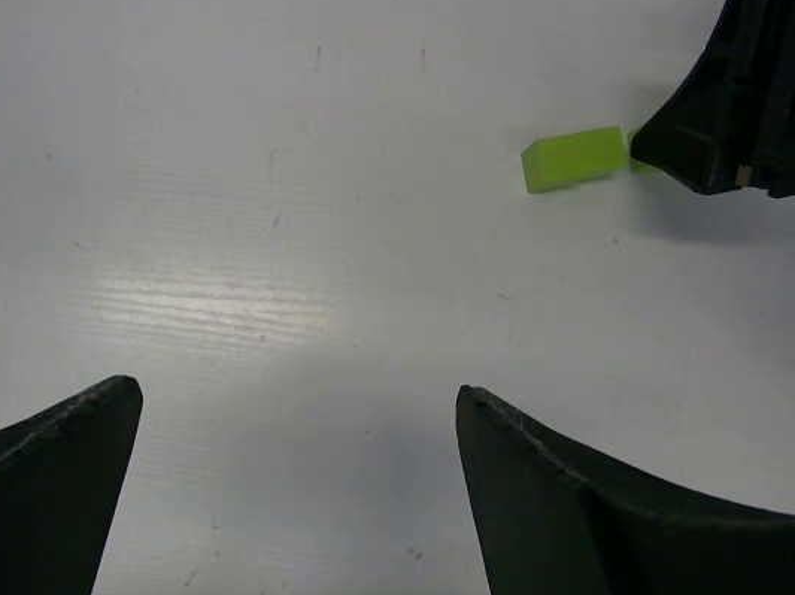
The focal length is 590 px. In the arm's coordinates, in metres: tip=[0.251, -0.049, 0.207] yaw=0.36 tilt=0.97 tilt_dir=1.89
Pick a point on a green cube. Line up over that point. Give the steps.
Green cube: at (564, 160)
Where the gripper would land: (290, 385)
Gap right in the image ≈ 0.154 m
Gap up in the image ≈ 0.128 m
Image right, in the arm's axes = (cos(yaw), sin(yaw)) = (cos(0.36), sin(0.36)) = (0.936, 0.352)
Image up, in the arm's axes = (-sin(yaw), cos(yaw)) = (-0.352, 0.936)
Move = gap right · image right + gap up · image up = 0.154 · (0.936, 0.352) + 0.128 · (-0.352, 0.936) = (0.099, 0.174) m
Target = tip + move = (0.251, -0.049) + (0.099, 0.174) = (0.350, 0.125) m
Length of the move = √(0.099² + 0.174²) = 0.200 m
Lined up to begin with (within 0.02 m)? 0.200 ≥ 0.02, so no
